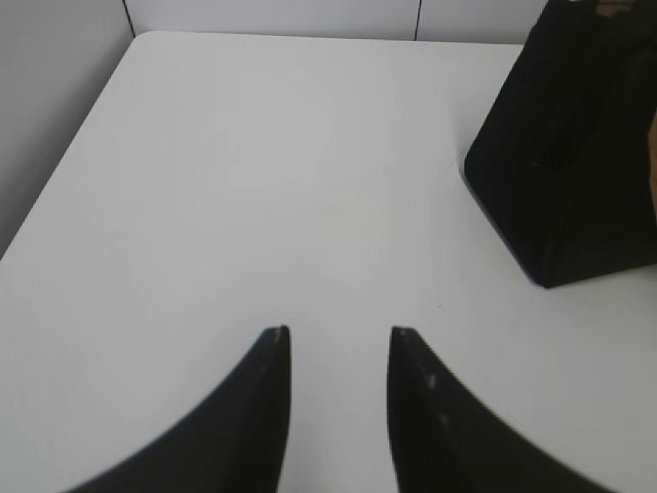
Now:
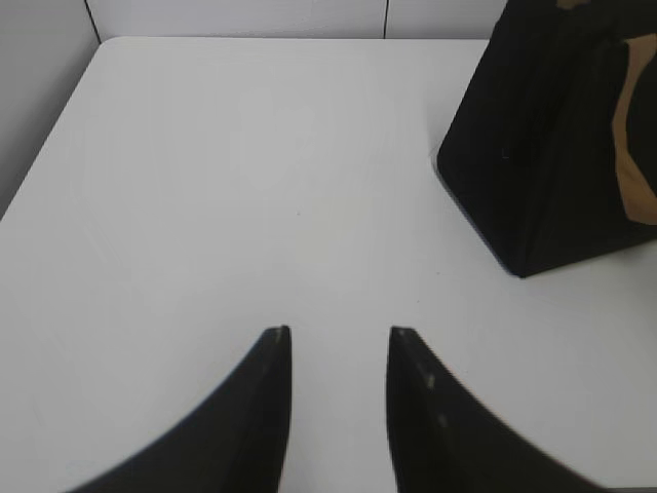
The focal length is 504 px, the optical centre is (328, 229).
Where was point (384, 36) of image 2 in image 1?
[415, 37]
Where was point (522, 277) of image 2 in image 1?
[547, 288]
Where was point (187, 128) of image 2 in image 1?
[215, 125]
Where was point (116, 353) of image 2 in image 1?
[137, 344]
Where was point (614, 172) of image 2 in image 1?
[648, 184]
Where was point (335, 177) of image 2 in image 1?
[359, 178]
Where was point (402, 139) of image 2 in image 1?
[430, 142]
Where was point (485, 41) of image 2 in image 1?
[519, 46]
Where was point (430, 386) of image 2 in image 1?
on the gripper
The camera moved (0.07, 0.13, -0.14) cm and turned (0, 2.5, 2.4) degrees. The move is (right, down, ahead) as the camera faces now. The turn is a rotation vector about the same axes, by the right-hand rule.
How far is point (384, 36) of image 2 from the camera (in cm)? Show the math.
Same point in image 1: (415, 37)
Lens distortion: small
Without the rotation = (415, 37) rotated by (0, -2.5, -2.4) degrees = (384, 35)
Parallax in y = 35 - 36 = -1 px, too small to triangulate
Depth: about 63.5 cm
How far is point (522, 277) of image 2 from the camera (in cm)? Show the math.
Same point in image 1: (547, 288)
Lens distortion: small
Without the rotation = (547, 288) rotated by (0, -2.5, -2.4) degrees = (524, 278)
Parallax in x = 524 - 522 = 2 px, too small to triangulate
Depth: about 43.6 cm
